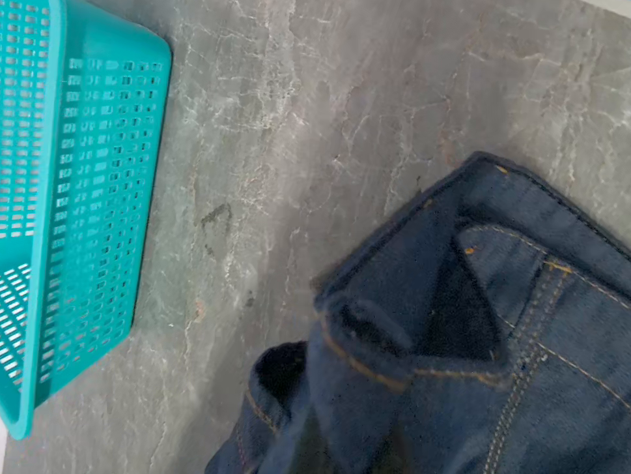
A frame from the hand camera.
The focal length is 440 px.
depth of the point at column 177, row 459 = 0.45 m
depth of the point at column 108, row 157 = 0.34 m
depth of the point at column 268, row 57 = 0.30 m
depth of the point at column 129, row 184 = 0.37 m
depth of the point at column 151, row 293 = 0.43 m
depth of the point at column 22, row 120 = 0.48 m
